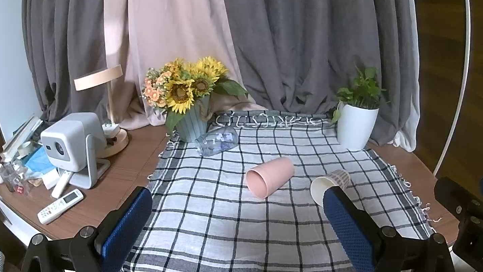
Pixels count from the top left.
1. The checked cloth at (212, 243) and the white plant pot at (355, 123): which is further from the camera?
The white plant pot.
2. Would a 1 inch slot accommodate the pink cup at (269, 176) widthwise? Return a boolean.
False
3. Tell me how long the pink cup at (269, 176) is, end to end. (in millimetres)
122 millimetres.
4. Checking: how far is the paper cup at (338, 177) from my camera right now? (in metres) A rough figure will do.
0.42 metres.
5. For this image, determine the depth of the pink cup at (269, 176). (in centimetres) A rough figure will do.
44 centimetres.
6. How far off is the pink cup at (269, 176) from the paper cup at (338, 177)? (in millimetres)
159 millimetres.
